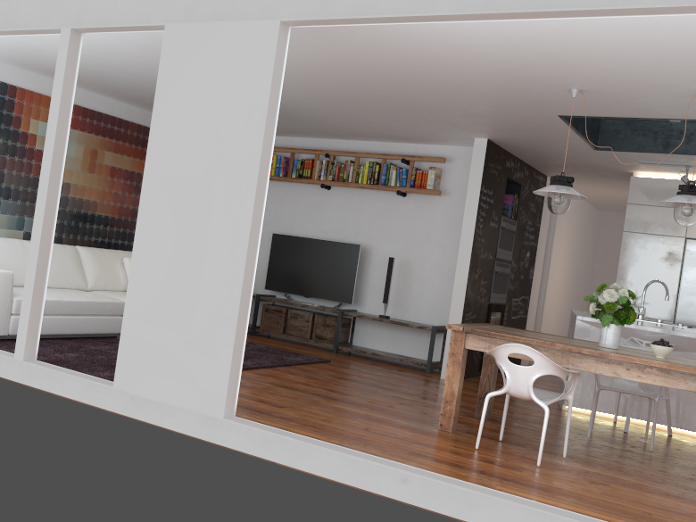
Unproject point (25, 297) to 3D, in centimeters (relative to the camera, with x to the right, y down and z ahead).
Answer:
(-201, 23, 484)

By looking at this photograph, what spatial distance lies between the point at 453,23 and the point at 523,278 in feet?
19.1

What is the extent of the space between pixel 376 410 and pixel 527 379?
1.36 meters

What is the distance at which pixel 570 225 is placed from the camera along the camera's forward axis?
11.8m

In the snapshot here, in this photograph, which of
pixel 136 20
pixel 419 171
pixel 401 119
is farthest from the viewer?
pixel 419 171

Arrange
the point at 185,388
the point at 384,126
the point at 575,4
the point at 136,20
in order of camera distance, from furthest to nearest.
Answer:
the point at 384,126, the point at 136,20, the point at 185,388, the point at 575,4

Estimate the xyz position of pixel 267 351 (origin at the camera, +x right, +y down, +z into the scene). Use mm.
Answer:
(-839, 935, 8185)

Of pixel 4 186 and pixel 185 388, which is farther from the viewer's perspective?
pixel 4 186

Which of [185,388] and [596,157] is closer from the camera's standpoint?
[185,388]

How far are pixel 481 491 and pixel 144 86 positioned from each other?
18.8 ft

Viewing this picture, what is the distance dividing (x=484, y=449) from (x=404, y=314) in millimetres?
3974

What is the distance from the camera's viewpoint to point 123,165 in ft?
30.0

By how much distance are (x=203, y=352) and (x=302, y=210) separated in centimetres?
571

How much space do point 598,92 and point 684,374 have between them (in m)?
2.07

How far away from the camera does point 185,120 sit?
434 centimetres

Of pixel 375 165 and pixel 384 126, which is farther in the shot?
pixel 375 165

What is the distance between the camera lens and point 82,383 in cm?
470

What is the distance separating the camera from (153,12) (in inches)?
182

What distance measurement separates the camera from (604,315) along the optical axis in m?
5.43

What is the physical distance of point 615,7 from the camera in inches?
131

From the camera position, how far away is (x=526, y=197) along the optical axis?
9.62 metres

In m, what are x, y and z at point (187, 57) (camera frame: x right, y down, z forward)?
(-0.89, -1.14, 4.36)

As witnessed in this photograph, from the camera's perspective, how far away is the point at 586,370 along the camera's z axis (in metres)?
5.13
